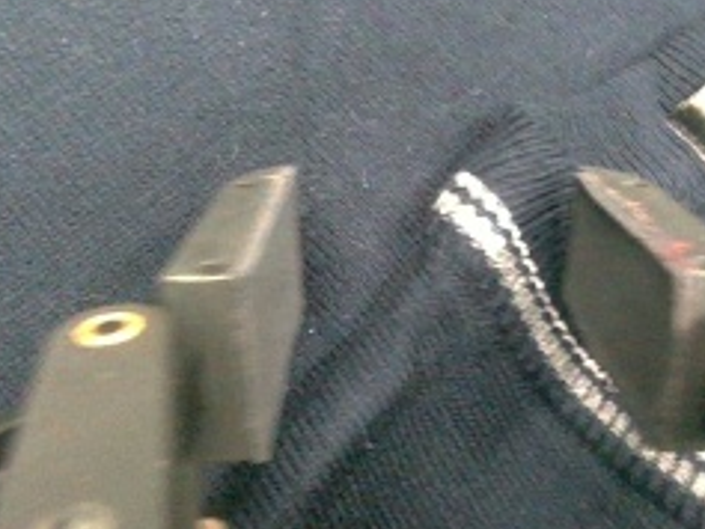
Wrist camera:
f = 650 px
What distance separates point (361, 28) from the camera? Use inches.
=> About 4.4 inches from the camera.
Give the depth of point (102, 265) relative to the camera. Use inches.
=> Roughly 3.7 inches from the viewpoint.
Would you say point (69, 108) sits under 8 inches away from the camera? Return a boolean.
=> true
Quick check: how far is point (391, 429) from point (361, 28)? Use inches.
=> About 2.6 inches.
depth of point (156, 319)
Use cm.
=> About 7.4 centimetres from the camera.
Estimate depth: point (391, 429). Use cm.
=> The depth is 9.0 centimetres.
